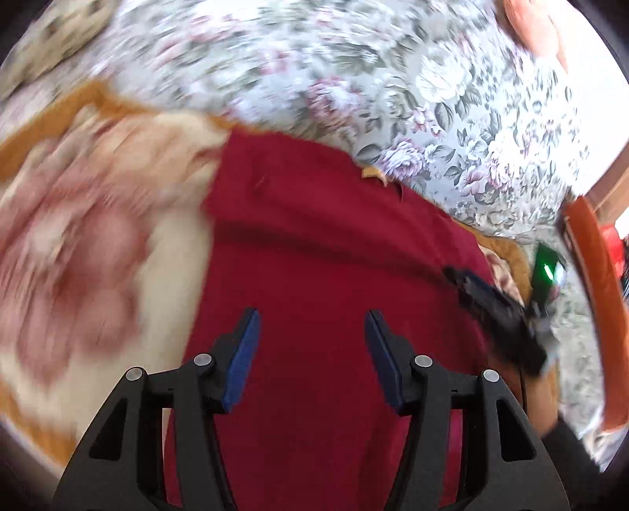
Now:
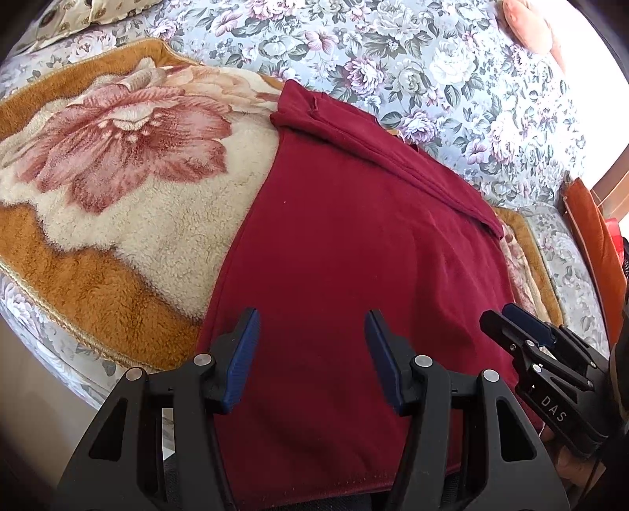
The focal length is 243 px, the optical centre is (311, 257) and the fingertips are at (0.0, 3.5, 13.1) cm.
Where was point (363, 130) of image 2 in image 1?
[324, 197]
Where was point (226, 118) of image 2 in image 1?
[146, 223]
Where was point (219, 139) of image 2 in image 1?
[133, 271]
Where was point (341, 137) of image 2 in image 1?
[290, 226]
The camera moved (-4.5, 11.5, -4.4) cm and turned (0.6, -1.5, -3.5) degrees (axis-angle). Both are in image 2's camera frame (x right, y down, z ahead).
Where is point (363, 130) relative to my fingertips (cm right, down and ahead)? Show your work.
In image 1: (324, 197)
Lens distortion: too large to triangulate
Depth ~ 29.1 cm
Right of the camera ~ 7.0 cm
Down from the camera ~ -17.1 cm
Offset = (right, down, depth) - fingertips = (7.0, -17.1, 29.1) - (0.0, 3.5, 13.1) = (7.0, -20.6, 16.0) cm
Is that point where the fingertips would close? no
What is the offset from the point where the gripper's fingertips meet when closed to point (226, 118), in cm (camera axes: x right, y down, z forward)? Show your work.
In image 1: (146, 223)
Lens distortion: too large to triangulate
Depth ~ 22.5 cm
Right of the camera ~ -9.4 cm
Down from the camera ~ -15.3 cm
Offset = (right, down, depth) - fingertips = (-9.4, -15.3, 22.5) - (0.0, 3.5, 13.1) = (-9.4, -18.8, 9.4) cm
Is that point where the fingertips would close? no
